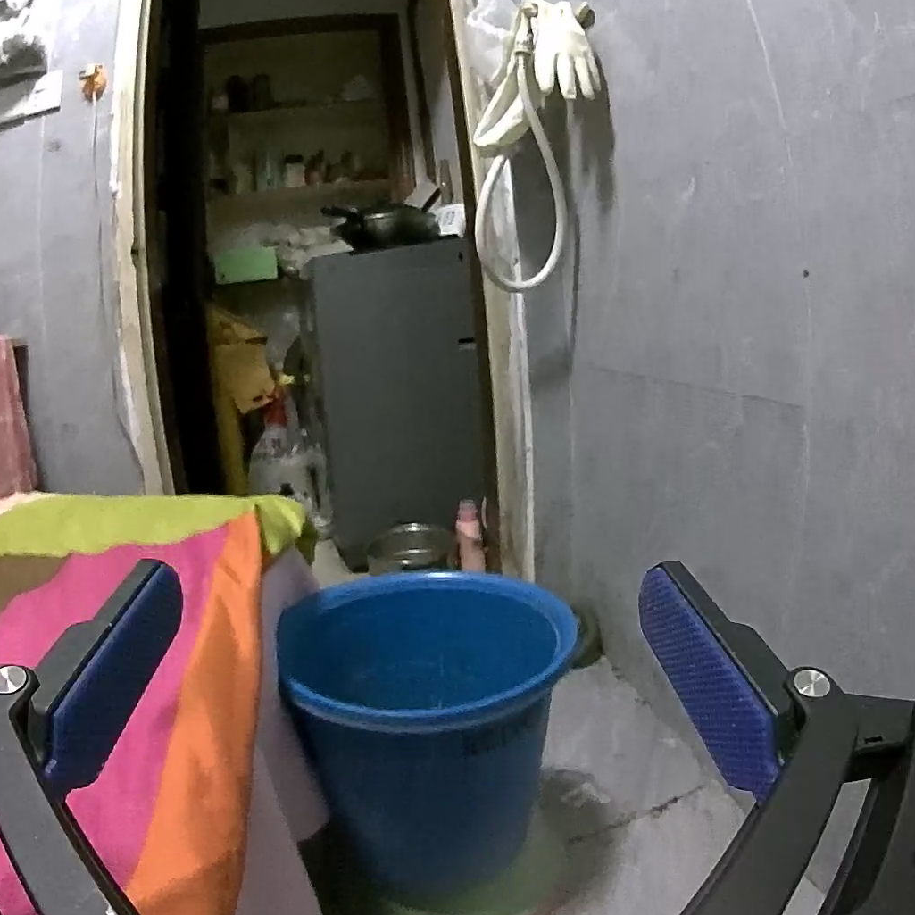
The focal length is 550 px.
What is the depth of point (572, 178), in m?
0.905
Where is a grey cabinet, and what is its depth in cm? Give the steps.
Pixel: (400, 378)
Opposite edges: (384, 250), (416, 521)
Size in pixels = √((416 - 384)² + (521 - 250)²) = 273 px
True size ≈ 69.9 cm
Depth = focal length · true size / size in pixels = 550 · 69.9 / 273 = 140.8 cm
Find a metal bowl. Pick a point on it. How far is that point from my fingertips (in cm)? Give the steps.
Where the fingertips would meet: pixel (407, 554), depth ≈ 12.9 cm
Metal bowl: pixel (409, 544), depth ≈ 135.7 cm
Forward = object depth - fingertip depth = 135.7 - 12.9 = 122.8 cm
Right of the fingertips ≈ 1.4 cm
Down from the fingertips ≈ 31.8 cm
Distance = √(forward² + right² + down²) = √(122.8² + 1.4² + 31.8²) = 126.9 cm
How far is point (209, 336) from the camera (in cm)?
176.9
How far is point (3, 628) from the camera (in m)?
0.282
